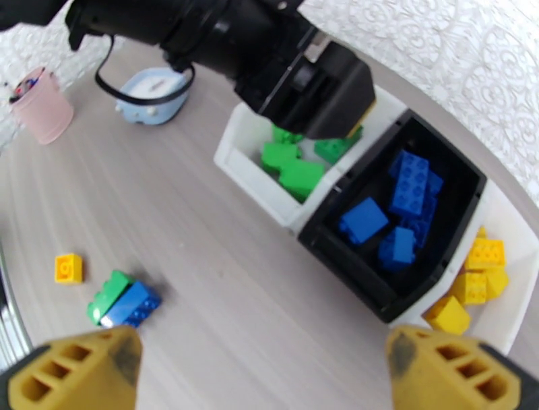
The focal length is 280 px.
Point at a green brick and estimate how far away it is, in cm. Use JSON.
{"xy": [116, 285], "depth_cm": 24.0}
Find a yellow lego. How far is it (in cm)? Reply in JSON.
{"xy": [68, 266], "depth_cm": 25.9}
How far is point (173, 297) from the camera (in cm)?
26.6
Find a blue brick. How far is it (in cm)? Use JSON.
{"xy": [366, 218], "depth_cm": 25.9}
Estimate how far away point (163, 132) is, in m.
0.355
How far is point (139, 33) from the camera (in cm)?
11.0
